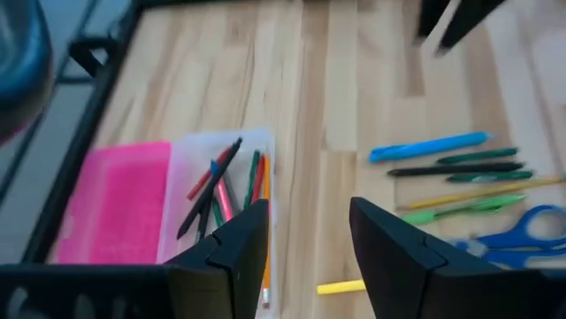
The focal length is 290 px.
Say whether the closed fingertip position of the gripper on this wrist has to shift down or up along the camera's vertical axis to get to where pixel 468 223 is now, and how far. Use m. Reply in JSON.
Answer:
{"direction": "down", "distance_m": 0.047}

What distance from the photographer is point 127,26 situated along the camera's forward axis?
519 mm

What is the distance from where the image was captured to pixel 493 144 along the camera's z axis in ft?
1.091

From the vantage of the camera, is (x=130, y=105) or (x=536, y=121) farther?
(x=130, y=105)

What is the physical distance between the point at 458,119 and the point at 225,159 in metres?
0.296

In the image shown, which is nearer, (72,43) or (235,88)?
(235,88)

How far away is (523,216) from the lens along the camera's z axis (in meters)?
0.294

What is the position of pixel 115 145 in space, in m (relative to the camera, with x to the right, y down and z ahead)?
(-0.260, -0.025, 0.436)

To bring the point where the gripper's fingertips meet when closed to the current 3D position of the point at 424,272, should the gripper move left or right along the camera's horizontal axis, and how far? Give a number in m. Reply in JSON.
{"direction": "right", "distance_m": 0.019}

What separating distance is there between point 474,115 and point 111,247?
1.597ft

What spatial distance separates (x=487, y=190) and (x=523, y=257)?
7.2 centimetres

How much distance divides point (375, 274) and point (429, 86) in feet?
1.192

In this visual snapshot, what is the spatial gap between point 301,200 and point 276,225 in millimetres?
42

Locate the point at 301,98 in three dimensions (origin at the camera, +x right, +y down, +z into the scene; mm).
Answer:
(23, -90, 408)

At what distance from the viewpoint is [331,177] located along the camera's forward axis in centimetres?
35.4

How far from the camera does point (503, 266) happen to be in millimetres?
279

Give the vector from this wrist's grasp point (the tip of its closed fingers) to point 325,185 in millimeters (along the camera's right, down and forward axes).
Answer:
(40, 9, 242)

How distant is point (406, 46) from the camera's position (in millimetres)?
410

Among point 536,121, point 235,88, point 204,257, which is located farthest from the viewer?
point 235,88

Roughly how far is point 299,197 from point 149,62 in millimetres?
362

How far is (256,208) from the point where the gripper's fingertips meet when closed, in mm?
25

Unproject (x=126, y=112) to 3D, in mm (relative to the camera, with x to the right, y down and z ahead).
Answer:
(-255, -81, 459)

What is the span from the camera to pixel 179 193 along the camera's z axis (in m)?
0.366

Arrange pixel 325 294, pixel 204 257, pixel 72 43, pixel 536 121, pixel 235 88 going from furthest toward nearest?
1. pixel 72 43
2. pixel 235 88
3. pixel 536 121
4. pixel 325 294
5. pixel 204 257

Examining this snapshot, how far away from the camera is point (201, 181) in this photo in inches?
14.60

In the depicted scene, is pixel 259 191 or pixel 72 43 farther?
pixel 72 43

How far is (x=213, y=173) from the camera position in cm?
36.5
